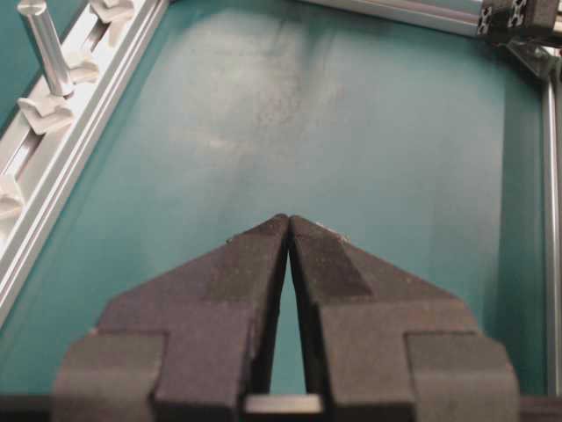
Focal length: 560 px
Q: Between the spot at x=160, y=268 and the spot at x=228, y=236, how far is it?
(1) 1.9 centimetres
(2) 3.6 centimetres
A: (2)
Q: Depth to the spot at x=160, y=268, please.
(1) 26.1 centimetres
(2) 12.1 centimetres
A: (1)
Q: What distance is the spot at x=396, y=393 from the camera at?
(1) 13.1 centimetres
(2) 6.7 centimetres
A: (2)
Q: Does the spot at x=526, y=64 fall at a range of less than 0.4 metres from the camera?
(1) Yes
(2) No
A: (1)
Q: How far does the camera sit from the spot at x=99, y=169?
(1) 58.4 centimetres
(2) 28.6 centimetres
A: (2)
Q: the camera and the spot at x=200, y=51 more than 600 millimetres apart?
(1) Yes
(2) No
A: (2)
